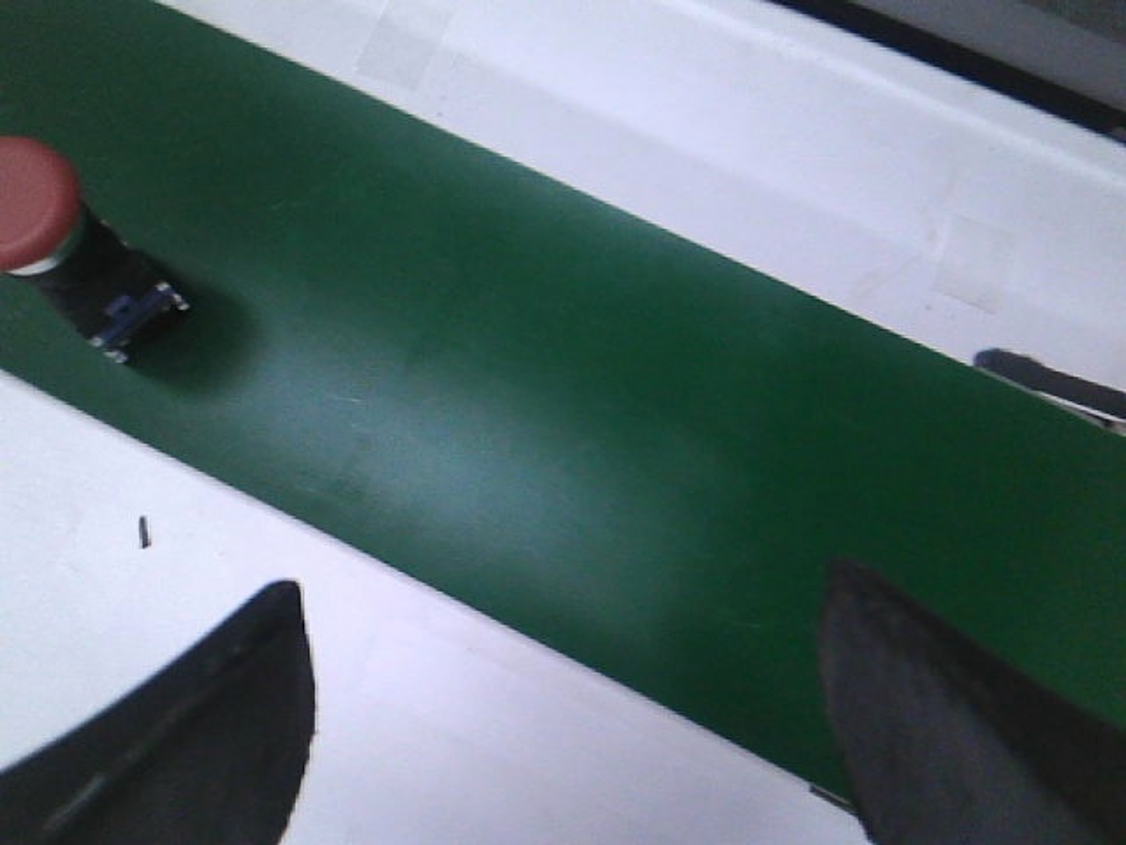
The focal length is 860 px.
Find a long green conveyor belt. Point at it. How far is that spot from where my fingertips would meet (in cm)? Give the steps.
Where the fingertips would meet: at (579, 639), depth ~ 11.7 cm
Long green conveyor belt: at (616, 439), depth ~ 29.2 cm
Forward = object depth - fingertip depth = 29.2 - 11.7 = 17.5 cm
Right of the fingertips ~ 1.7 cm
Down from the fingertips ~ -1.9 cm
Total distance = sqrt(forward**2 + right**2 + down**2) = sqrt(17.5**2 + 1.7**2 + (-1.9)**2) = 17.7 cm
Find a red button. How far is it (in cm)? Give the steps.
Position in the image: (41, 203)
Opposite edges: (40, 143), (40, 259)
Span in the image = 259 - 143 = 116 px
Real span ~ 3.1 cm
Distance from the camera = focal length * real span / span in the image = 860 * 3.1 / 116 = 23.0 cm
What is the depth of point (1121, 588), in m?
0.284
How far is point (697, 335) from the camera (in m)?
0.302
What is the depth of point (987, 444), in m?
0.295
